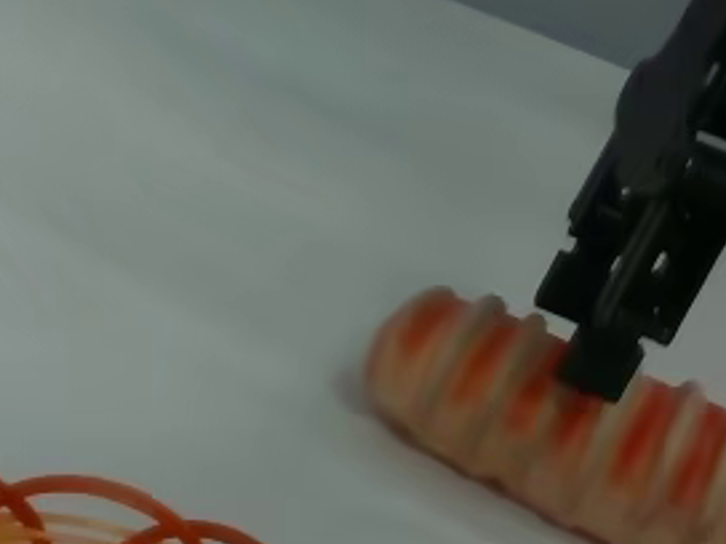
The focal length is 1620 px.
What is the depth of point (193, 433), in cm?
45.0
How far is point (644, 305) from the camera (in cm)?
41.4
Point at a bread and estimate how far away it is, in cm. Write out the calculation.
Location: (671, 478)
Edges: (580, 530), (648, 379)
Size in pixels = sqrt((648 - 580)^2 + (530 - 379)^2) = 166 px
Real size ≈ 4.5 cm
Depth = focal length * real size / size in pixels = 1620 * 4.5 / 166 = 43.9 cm
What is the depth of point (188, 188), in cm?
58.1
